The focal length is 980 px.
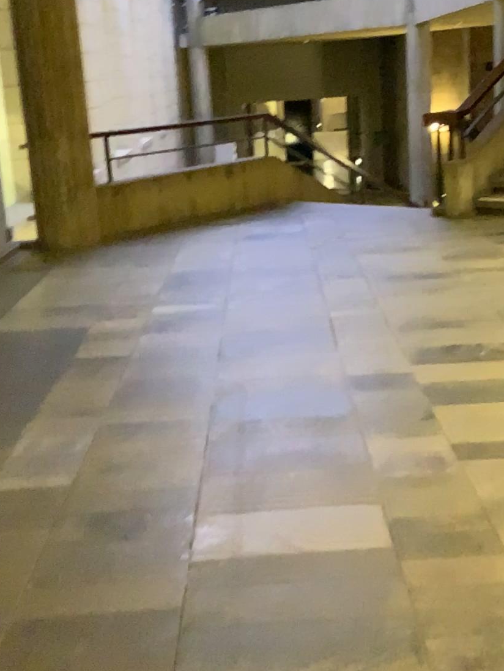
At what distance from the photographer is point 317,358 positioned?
4652mm

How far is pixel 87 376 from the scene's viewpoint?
4.60m

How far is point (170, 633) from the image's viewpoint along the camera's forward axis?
2524mm

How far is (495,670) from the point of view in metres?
2.28

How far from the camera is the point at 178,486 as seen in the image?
11.1ft

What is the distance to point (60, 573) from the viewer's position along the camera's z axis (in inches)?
112

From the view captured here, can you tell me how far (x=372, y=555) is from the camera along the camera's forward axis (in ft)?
9.33

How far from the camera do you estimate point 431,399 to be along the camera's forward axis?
4037 millimetres

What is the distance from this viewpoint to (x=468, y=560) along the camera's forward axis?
277 cm
